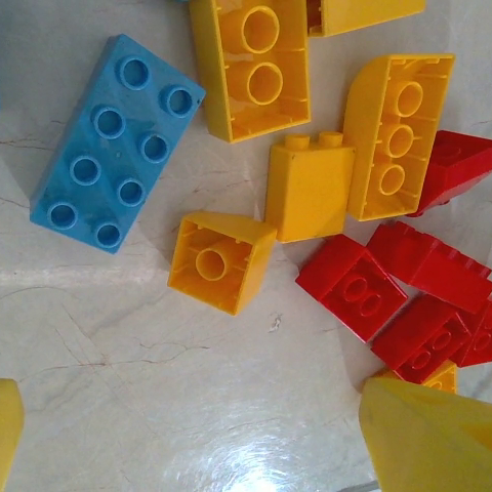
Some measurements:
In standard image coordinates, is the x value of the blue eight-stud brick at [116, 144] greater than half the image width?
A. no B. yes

A.

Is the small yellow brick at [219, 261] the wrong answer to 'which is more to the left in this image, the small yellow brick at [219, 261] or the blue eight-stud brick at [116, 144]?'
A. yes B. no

A.

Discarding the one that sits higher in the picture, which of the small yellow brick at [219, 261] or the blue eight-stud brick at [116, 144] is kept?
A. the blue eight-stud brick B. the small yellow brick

B.

